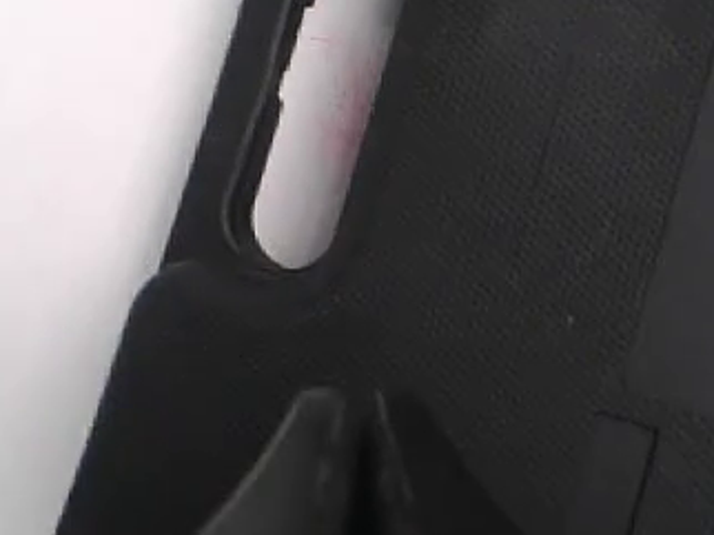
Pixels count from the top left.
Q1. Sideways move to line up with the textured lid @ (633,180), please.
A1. right: 5.8 centimetres

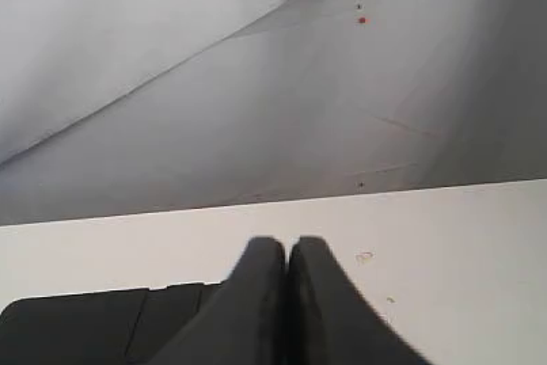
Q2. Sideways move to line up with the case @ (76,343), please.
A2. left: 12.5 centimetres

